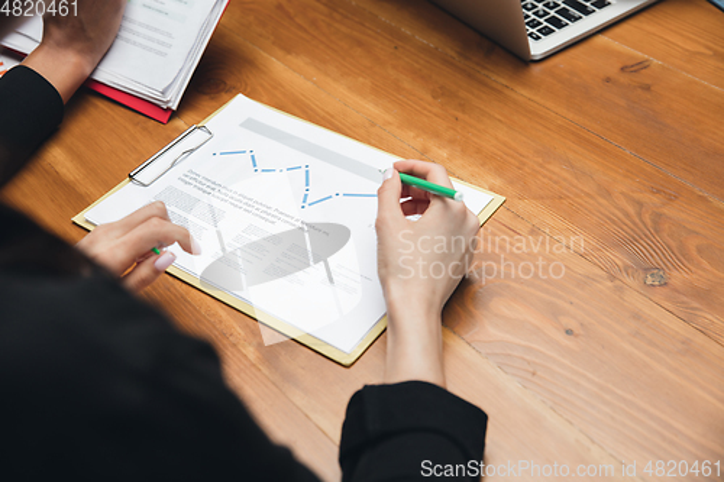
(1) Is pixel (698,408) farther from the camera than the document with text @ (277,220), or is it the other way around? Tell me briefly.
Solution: Probably the document with text @ (277,220).
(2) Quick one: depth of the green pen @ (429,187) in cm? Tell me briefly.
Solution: Looks like 51.9 centimetres.
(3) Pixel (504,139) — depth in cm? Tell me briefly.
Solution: Close to 63.8 centimetres.
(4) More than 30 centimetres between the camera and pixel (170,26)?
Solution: yes
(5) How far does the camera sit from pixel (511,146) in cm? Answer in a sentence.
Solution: Pixel (511,146) sits about 63.1 centimetres away.
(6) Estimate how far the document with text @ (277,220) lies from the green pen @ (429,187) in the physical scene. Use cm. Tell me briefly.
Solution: Just about 14.4 centimetres.
